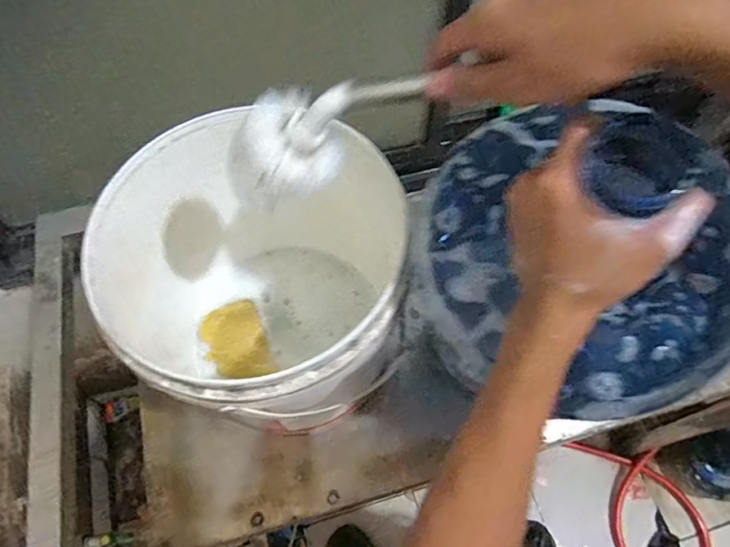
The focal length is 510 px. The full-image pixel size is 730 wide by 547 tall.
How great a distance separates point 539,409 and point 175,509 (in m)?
0.567

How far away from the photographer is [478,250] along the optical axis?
15.01 inches

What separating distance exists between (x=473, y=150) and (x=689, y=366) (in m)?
0.224

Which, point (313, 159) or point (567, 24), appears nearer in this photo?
point (567, 24)

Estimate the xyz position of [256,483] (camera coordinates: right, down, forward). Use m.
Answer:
(-0.145, 0.282, 0.684)

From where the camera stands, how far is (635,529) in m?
1.249

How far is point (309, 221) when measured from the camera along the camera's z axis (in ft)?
2.580

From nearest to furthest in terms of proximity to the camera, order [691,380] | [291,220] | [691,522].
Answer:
[691,380] → [291,220] → [691,522]

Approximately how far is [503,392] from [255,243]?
53.0 cm

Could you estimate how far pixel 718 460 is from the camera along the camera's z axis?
1256 mm

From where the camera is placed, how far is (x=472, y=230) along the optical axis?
386 mm

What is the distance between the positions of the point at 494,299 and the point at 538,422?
9.1 centimetres

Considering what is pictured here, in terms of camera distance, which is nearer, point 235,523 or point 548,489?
point 235,523

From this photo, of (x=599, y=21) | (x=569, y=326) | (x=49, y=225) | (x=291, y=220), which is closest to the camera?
(x=599, y=21)

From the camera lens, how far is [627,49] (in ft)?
0.795

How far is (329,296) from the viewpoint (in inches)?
29.34

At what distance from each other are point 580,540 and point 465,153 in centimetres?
124.8

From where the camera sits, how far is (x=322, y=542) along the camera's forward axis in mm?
1267

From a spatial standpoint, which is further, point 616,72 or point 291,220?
point 291,220

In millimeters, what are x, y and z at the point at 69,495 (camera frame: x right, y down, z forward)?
(-284, 213, 490)

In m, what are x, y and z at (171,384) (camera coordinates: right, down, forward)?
(-0.161, 0.093, 0.427)

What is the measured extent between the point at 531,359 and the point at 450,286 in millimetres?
96

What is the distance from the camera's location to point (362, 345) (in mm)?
443
